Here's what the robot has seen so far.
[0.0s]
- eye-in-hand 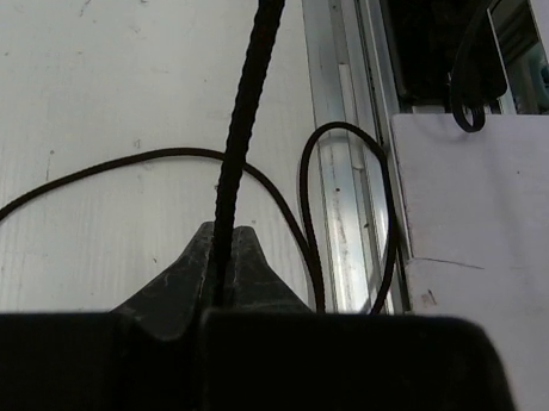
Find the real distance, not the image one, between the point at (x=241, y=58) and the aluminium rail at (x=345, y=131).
About 8.0 cm.
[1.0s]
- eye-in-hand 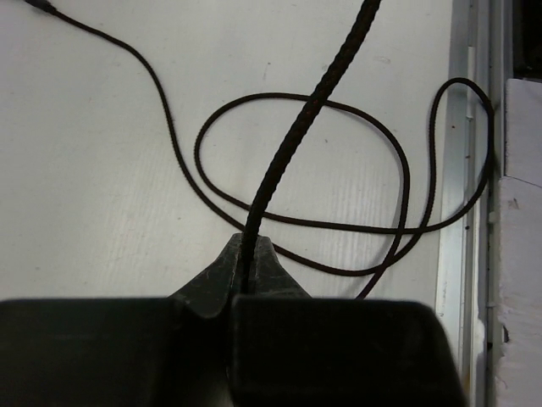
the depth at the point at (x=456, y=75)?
About 28.9 cm.
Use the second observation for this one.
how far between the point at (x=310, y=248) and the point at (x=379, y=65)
About 17.1 cm.
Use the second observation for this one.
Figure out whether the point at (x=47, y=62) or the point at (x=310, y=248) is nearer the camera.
The point at (x=310, y=248).
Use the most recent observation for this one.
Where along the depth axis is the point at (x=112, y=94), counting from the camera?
About 28.2 cm.
